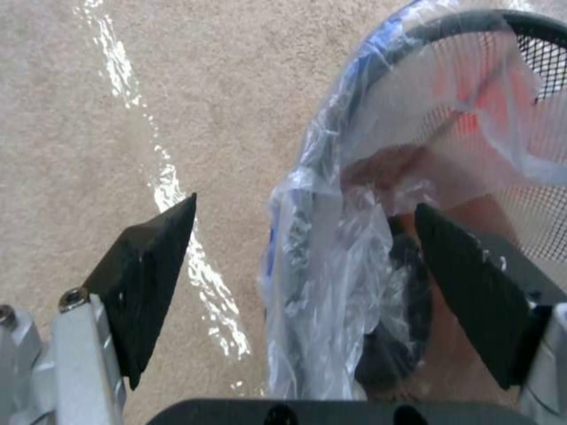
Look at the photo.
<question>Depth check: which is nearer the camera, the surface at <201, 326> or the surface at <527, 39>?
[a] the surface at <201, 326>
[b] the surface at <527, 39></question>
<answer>[b] the surface at <527, 39></answer>
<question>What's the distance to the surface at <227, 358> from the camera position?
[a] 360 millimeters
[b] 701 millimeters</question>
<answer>[a] 360 millimeters</answer>
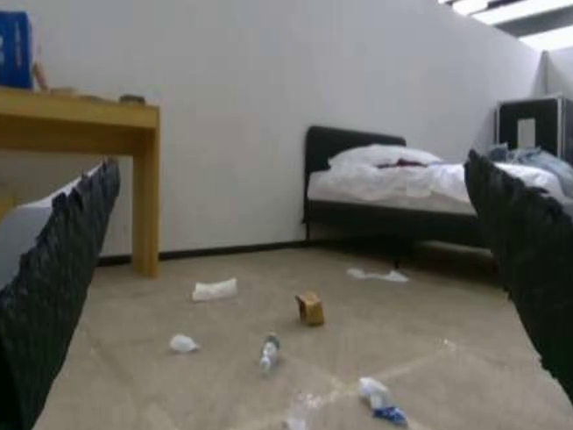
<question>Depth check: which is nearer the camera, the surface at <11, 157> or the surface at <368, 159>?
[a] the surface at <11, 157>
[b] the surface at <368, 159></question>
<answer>[a] the surface at <11, 157></answer>
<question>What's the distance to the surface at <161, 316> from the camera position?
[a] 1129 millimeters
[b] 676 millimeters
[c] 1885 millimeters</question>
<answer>[c] 1885 millimeters</answer>
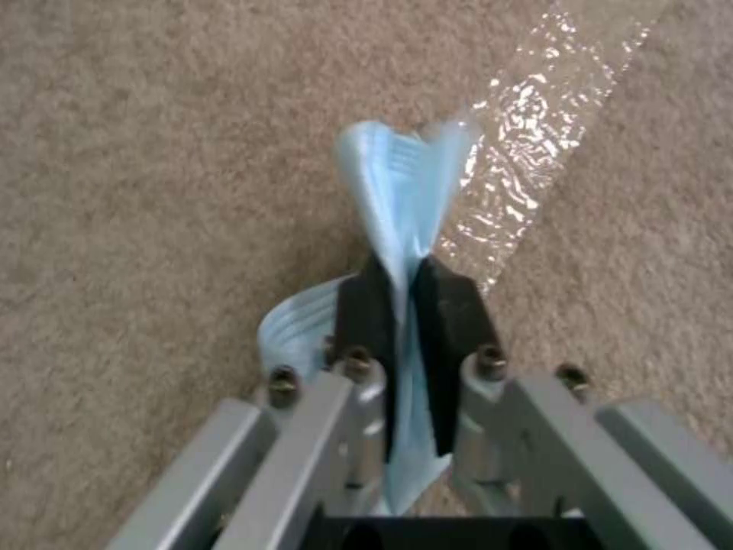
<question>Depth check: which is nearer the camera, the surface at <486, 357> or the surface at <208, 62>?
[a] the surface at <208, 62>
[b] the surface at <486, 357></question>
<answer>[b] the surface at <486, 357></answer>
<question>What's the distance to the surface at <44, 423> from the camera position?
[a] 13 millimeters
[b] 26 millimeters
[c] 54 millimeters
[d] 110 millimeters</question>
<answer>[d] 110 millimeters</answer>
